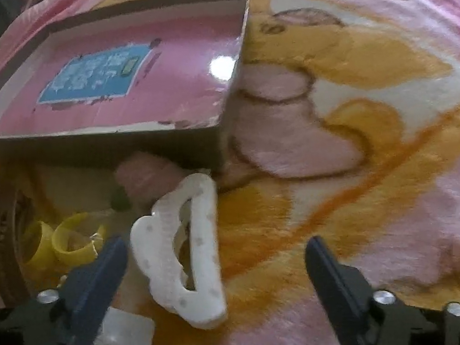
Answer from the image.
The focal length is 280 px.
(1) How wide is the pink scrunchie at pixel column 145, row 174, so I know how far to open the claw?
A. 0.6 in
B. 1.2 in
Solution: B
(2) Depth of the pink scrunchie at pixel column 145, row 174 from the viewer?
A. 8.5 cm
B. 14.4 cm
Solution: B
